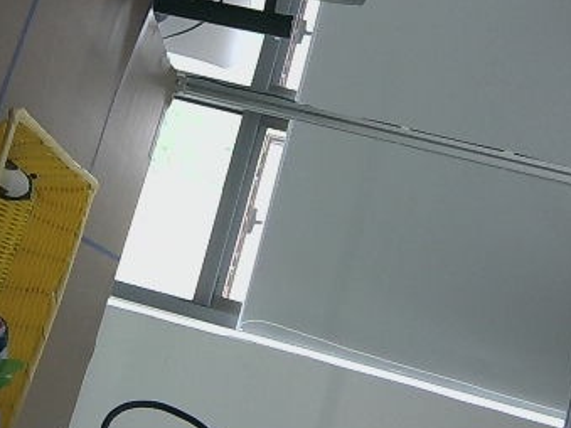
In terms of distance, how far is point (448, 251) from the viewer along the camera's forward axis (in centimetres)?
274.3

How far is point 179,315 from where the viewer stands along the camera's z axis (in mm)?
2934

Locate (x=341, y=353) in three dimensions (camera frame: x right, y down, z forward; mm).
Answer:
(187, 471, 2724)

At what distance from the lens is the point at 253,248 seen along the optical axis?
307.5 cm

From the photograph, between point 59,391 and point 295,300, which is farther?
point 295,300

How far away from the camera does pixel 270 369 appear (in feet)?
8.744

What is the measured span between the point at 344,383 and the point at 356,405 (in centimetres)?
7.8

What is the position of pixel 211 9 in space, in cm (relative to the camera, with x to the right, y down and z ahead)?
(-12.8, -35.4, 132.7)

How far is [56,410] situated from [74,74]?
2.174 feet

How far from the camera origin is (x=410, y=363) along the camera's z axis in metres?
2.716

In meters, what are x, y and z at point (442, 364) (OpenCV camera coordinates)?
(0.522, 0.503, 2.711)

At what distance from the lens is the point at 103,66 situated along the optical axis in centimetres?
109.4

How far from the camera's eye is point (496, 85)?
2.773 m

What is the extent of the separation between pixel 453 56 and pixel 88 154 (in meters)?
1.924

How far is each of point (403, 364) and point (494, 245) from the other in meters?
0.511

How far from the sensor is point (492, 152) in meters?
1.596

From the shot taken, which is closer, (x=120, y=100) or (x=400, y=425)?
(x=120, y=100)

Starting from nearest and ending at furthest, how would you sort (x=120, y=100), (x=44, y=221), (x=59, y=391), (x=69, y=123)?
(x=44, y=221) < (x=69, y=123) < (x=120, y=100) < (x=59, y=391)

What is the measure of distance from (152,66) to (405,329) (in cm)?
162.4

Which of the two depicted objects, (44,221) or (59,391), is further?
(59,391)

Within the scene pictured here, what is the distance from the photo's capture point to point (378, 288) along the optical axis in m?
2.742

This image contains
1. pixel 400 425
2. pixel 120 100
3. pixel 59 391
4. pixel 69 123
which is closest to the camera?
pixel 69 123

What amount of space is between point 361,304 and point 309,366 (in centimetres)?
28.0
